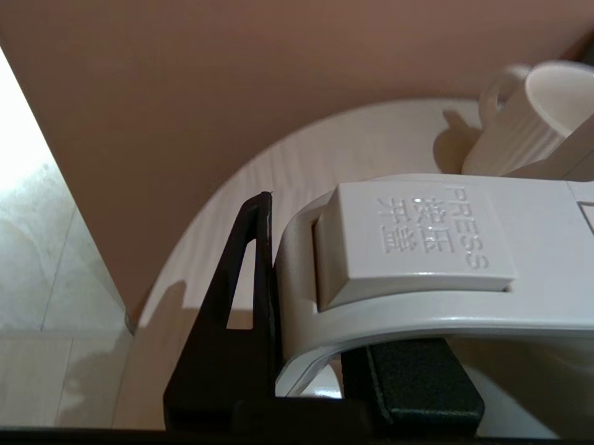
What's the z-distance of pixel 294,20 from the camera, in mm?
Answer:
380 millimetres.
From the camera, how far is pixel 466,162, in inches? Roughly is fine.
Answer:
15 inches.
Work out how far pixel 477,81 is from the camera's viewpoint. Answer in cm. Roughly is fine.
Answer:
45 centimetres.
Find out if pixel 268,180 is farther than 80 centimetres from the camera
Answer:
No.
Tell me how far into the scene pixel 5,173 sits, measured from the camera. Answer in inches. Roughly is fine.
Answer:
49 inches.
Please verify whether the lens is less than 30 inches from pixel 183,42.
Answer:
Yes.
